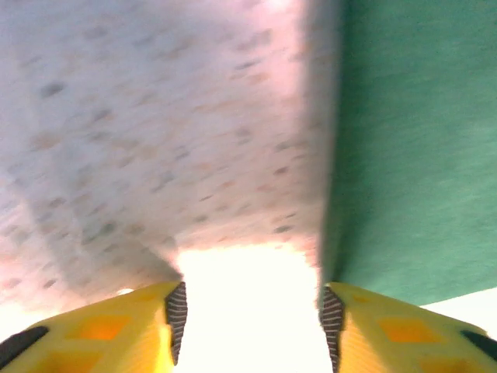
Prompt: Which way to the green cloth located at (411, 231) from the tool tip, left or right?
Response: Right

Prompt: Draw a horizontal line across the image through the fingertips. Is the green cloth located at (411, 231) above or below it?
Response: Above

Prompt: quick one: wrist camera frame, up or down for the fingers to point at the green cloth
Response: Up

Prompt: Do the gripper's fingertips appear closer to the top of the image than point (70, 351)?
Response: Yes

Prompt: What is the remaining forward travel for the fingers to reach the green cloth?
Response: 0.5in

